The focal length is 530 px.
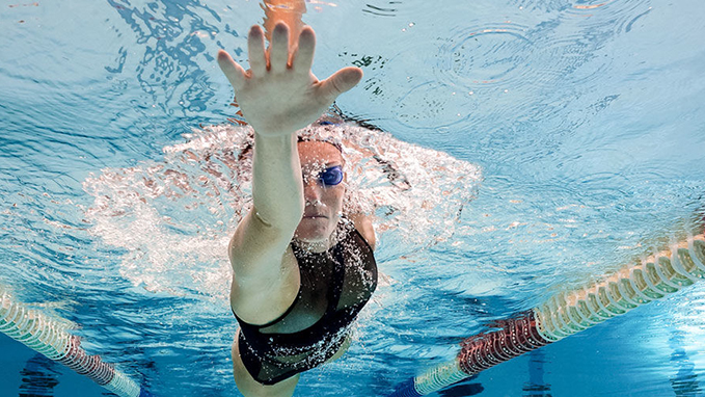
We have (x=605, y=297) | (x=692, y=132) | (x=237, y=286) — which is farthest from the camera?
(x=605, y=297)

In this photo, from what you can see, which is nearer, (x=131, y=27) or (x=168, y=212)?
(x=131, y=27)

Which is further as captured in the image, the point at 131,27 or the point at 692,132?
the point at 692,132

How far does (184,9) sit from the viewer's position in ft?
9.95

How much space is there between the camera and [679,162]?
192 inches

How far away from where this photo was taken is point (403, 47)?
135 inches

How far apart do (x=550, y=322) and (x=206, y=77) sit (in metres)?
6.11

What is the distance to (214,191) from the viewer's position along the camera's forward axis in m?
5.05

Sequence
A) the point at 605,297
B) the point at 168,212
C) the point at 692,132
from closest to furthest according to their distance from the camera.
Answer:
the point at 692,132 → the point at 168,212 → the point at 605,297

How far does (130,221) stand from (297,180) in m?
3.92

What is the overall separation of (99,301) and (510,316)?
6.91m

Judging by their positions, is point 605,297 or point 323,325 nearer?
point 323,325

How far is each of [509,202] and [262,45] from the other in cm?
421

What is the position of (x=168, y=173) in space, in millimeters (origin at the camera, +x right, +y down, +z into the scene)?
(-1688, -232, 4715)

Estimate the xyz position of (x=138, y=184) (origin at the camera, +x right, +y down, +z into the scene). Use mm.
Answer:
(-2042, -134, 4871)

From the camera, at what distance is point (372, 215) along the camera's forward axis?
5621 millimetres

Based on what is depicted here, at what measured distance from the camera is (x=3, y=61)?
3.25m

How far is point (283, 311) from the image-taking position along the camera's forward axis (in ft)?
11.0

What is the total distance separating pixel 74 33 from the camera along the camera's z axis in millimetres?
3099

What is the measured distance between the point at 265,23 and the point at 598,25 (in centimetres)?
197

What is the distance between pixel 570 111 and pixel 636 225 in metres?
2.64

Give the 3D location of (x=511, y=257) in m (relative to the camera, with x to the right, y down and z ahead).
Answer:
(2.02, 0.76, 6.95)

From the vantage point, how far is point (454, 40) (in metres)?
3.38
